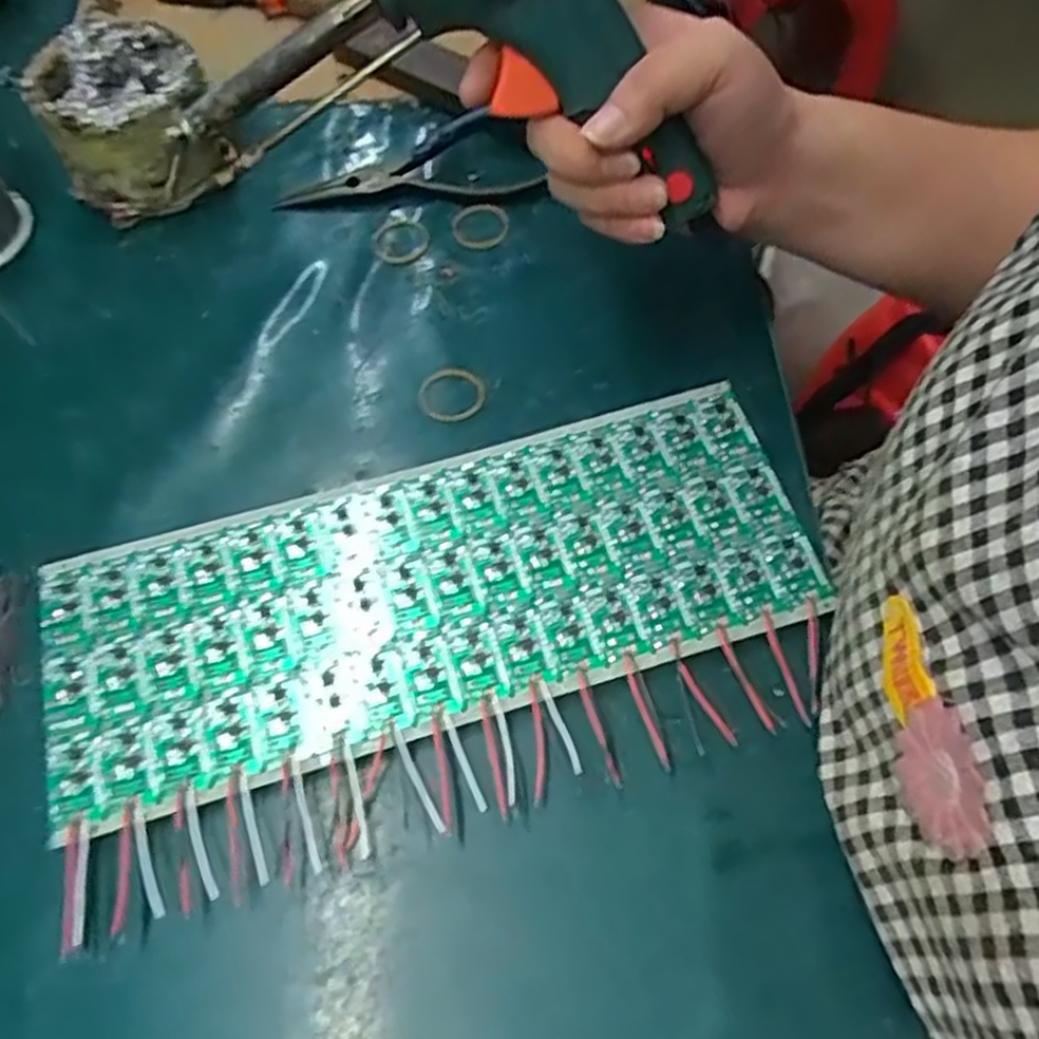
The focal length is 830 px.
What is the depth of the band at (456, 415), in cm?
39.6
